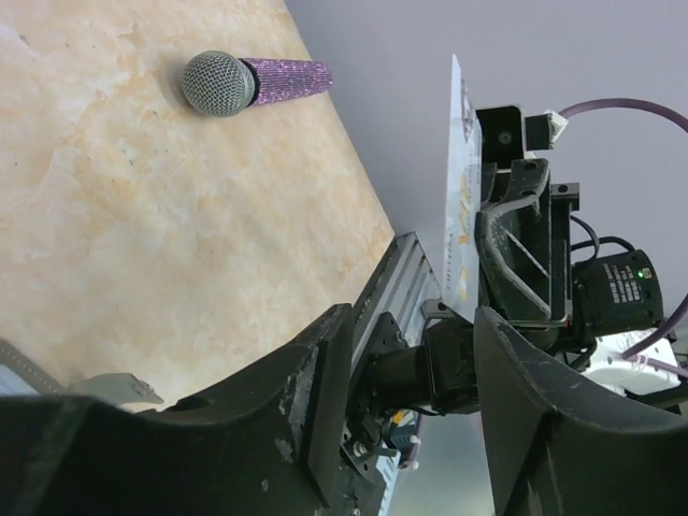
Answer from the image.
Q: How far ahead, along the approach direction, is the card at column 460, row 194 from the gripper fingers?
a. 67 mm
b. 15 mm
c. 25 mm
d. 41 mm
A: d
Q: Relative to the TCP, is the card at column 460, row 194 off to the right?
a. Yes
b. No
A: a
